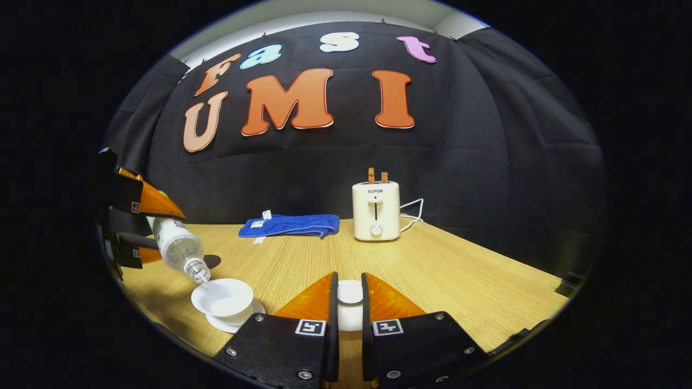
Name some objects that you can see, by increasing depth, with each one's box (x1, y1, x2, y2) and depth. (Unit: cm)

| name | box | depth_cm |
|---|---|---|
| white toaster | [352, 181, 401, 241] | 42.4 |
| orange letter | [241, 69, 334, 136] | 54.6 |
| blue towel | [238, 214, 340, 239] | 55.7 |
| orange letter | [372, 70, 415, 129] | 60.7 |

